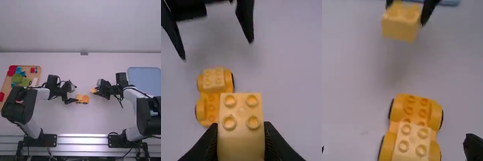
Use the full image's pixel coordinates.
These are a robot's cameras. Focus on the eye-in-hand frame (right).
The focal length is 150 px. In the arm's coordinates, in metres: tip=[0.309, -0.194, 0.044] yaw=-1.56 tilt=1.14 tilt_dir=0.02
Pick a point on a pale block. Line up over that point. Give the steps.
Pale block: at (411, 160)
Going straight down, the gripper lands at: (394, 160)
Offset right in the picture ≈ 0.014 m
Offset up in the picture ≈ 0.000 m
Picture right, in the arm's axes = (cos(yaw), sin(yaw)) = (cos(-1.56), sin(-1.56)) = (0.011, -1.000)
Picture up, in the arm's axes = (-sin(yaw), cos(yaw)) = (1.000, 0.011)
Move = offset right × picture right + offset up × picture up = 0.014 × (0.011, -1.000) + 0.000 × (1.000, 0.011) = (0.000, -0.014) m
Target = tip + move = (0.309, -0.194) + (0.000, -0.014) = (0.309, -0.208) m
Length of the move = √(0.000² + (-0.014)²) = 0.014 m
Lined up before the move (within 0.02 m)? 0.014 < 0.02, so yes
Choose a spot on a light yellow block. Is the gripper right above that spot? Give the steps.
Light yellow block: at (399, 27)
Going straight down, the gripper lands at: (394, 160)
Offset right in the picture ≈ 0.006 m
Offset up in the picture ≈ 0.091 m
Picture right, in the arm's axes = (cos(yaw), sin(yaw)) = (cos(-1.56), sin(-1.56)) = (0.011, -1.000)
Picture up, in the arm's axes = (-sin(yaw), cos(yaw)) = (1.000, 0.011)
Move = offset right × picture right + offset up × picture up = 0.006 × (0.011, -1.000) + 0.091 × (1.000, 0.011) = (0.091, -0.005) m
Target = tip + move = (0.309, -0.194) + (0.091, -0.005) = (0.400, -0.199) m
Length of the move = √(0.091² + (-0.005)²) = 0.091 m
Lined up (within 0.02 m)? 0.091 ≥ 0.02, so no
